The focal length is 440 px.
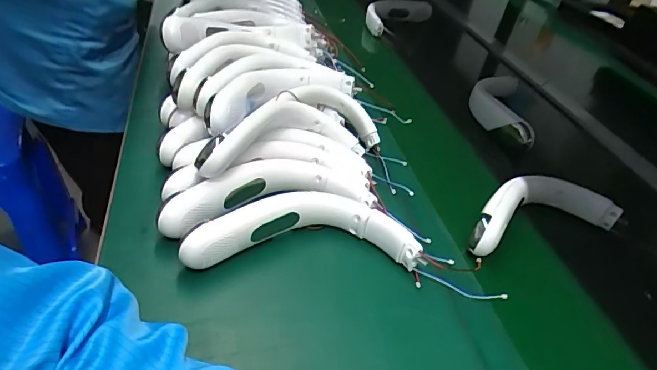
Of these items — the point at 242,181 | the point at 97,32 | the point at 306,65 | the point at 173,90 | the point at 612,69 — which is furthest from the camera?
the point at 612,69

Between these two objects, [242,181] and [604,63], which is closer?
[242,181]

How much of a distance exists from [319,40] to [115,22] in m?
0.364

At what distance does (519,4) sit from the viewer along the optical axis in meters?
1.636

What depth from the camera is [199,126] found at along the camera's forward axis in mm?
545

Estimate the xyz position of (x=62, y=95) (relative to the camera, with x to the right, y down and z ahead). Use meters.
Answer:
(-0.502, -0.168, 0.829)

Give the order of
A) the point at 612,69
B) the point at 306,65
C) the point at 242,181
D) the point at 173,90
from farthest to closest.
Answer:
1. the point at 612,69
2. the point at 306,65
3. the point at 173,90
4. the point at 242,181

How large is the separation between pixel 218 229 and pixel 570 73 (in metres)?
1.298

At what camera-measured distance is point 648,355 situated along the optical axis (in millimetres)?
1309

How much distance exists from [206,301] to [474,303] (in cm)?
27.3

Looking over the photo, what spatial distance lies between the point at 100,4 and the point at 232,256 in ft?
1.841

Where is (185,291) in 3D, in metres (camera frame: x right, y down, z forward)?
(-0.142, 0.105, 0.433)

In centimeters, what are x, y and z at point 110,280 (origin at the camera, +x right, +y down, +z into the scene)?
(-15.6, 6.8, 31.4)

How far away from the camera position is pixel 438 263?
47.2cm

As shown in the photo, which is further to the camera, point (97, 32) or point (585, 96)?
point (585, 96)

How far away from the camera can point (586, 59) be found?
129.6 centimetres

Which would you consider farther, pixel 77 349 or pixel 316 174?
pixel 316 174

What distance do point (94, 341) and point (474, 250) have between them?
1.306ft

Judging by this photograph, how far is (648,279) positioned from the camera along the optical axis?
1.341m

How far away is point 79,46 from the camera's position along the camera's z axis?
765 mm

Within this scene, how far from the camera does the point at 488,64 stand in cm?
186.2

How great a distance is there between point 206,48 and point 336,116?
0.207 meters

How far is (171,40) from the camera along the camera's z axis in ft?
1.970
